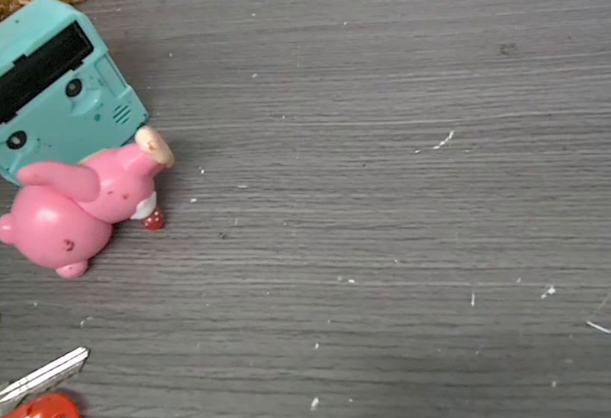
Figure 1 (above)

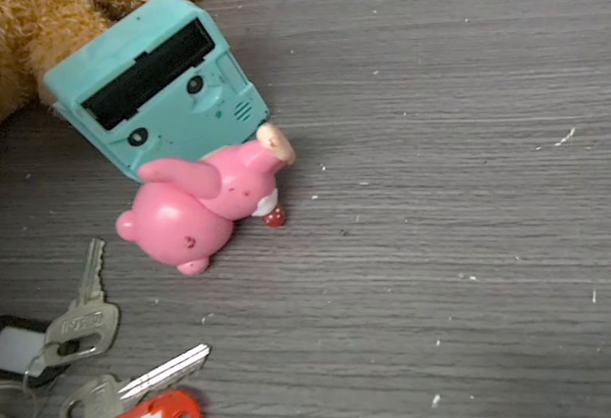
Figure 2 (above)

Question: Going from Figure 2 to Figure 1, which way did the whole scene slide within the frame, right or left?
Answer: left

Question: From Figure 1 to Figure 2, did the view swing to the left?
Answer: yes

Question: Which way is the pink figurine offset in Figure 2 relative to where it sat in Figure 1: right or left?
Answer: right

